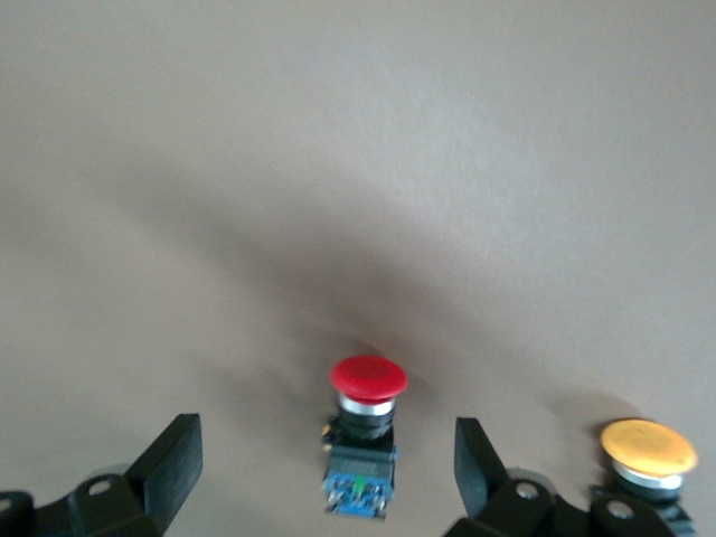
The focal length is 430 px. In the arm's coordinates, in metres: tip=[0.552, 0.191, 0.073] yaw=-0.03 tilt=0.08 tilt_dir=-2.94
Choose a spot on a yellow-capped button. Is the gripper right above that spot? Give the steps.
Yellow-capped button: pixel (650, 448)
Spot straight below the gripper: (346, 373)
Gap right in the image ≈ 0.151 m
Gap up in the image ≈ -0.035 m
Image right, in the arm's axes = (cos(yaw), sin(yaw)) = (cos(-0.03), sin(-0.03)) = (1.000, -0.030)
Image up, in the arm's axes = (-sin(yaw), cos(yaw)) = (0.030, 1.000)
Move = gap right · image right + gap up · image up = 0.151 · (1.000, -0.030) + (-0.035) · (0.030, 1.000) = (0.150, -0.040) m
Target = tip + move = (0.552, 0.191) + (0.150, -0.040) = (0.702, 0.151) m
Distance to move = √(0.150² + (-0.040)²) = 0.155 m
Lined up (within 0.02 m)? 0.155 ≥ 0.02, so no
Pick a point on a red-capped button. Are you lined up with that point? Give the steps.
Red-capped button: pixel (369, 379)
Spot straight below the gripper: (346, 373)
Gap right in the image ≈ 0.012 m
Gap up in the image ≈ -0.003 m
Image right, in the arm's axes = (cos(yaw), sin(yaw)) = (cos(-0.03), sin(-0.03)) = (1.000, -0.030)
Image up, in the arm's axes = (-sin(yaw), cos(yaw)) = (0.030, 1.000)
Move = gap right · image right + gap up · image up = 0.012 · (1.000, -0.030) + (-0.003) · (0.030, 1.000) = (0.012, -0.003) m
Target = tip + move = (0.552, 0.191) + (0.012, -0.003) = (0.564, 0.188) m
Distance to move = √(0.012² + (-0.003)²) = 0.012 m
Lined up (within 0.02 m)? 0.012 < 0.02, so yes
